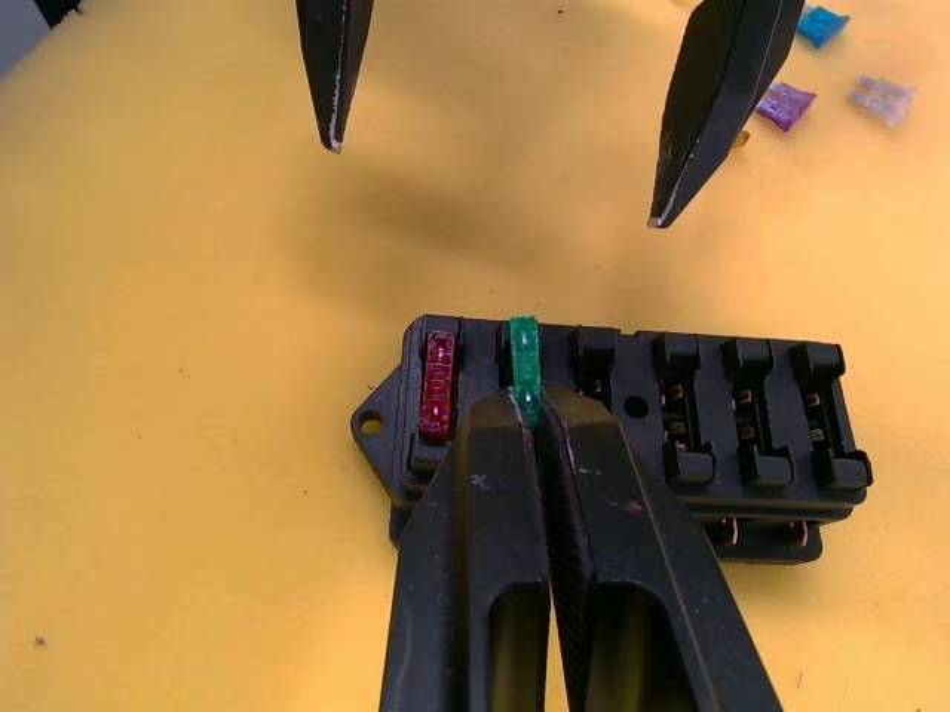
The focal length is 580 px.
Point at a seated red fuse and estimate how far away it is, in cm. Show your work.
Position in the image: (438, 386)
Edges: (433, 441), (444, 331)
Span in pixels = sqrt((444 - 433)^2 + (441 - 331)^2) = 111 px
Physical span: about 2.3 cm
Depth = focal length * physical span / span in pixels = 580 * 2.3 / 111 = 12.0 cm
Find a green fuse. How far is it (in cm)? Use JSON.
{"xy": [523, 352], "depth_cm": 11.2}
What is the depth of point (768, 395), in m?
0.12
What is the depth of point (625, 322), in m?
0.15
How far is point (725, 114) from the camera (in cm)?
11.5
